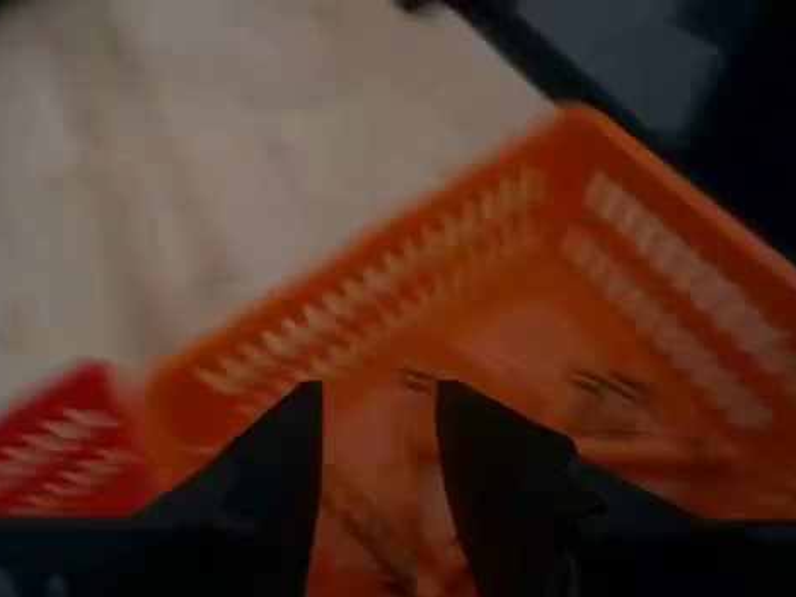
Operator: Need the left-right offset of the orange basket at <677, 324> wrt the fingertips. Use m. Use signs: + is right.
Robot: 0.09
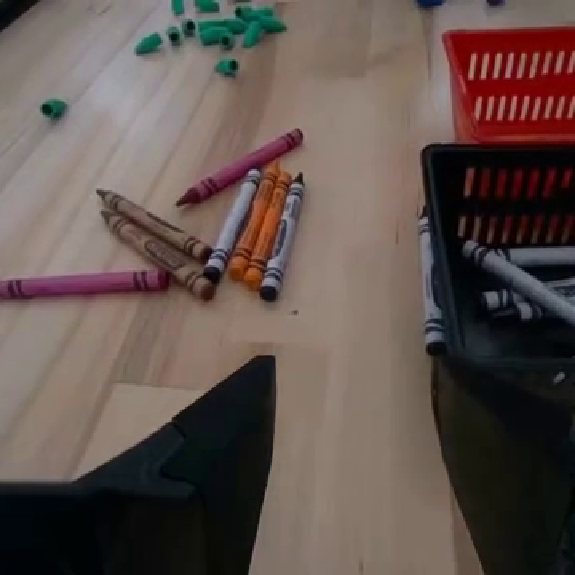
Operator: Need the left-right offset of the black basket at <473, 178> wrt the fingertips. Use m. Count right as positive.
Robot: 0.06
